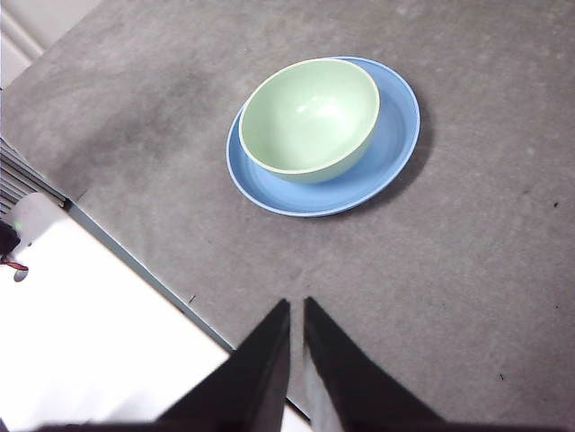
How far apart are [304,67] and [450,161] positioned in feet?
0.556

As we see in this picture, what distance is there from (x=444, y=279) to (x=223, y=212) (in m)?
0.223

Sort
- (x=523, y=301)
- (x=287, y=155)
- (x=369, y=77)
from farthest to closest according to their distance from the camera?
(x=287, y=155) → (x=369, y=77) → (x=523, y=301)

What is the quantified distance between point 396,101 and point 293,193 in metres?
0.139

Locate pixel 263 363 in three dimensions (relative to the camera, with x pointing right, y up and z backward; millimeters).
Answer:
(-6, -31, -84)

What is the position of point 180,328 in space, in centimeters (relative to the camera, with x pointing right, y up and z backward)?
(-10.5, -10.4, -37.2)

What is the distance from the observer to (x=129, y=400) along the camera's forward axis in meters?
0.352

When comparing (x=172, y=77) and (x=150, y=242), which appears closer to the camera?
(x=150, y=242)

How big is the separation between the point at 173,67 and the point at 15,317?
35.8cm

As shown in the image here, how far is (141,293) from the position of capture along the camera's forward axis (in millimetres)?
401

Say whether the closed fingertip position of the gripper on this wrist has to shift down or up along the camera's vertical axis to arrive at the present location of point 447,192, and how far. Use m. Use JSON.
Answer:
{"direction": "up", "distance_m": 0.050}

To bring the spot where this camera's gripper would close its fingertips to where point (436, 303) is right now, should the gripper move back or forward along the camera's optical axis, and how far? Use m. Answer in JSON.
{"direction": "forward", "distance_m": 0.199}

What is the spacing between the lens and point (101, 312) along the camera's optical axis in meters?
0.402

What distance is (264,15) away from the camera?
55.7 centimetres

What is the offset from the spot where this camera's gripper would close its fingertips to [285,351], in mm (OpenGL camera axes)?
(-3, -4, 22)

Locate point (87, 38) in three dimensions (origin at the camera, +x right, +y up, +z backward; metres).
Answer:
(-0.333, 0.284, -0.654)

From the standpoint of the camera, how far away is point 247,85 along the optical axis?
0.502 m

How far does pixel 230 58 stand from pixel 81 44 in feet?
0.948

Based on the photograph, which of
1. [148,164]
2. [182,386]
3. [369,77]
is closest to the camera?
[182,386]

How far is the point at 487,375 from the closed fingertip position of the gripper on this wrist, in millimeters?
233

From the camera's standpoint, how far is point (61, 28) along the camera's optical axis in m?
1.212

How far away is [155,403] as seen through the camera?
345 millimetres

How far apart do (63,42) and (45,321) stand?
19.04 inches

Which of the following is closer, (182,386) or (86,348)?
(182,386)

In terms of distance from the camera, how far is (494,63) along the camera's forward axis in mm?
415

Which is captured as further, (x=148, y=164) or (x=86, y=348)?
(x=148, y=164)

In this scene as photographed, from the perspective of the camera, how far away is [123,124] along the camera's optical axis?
20.84 inches
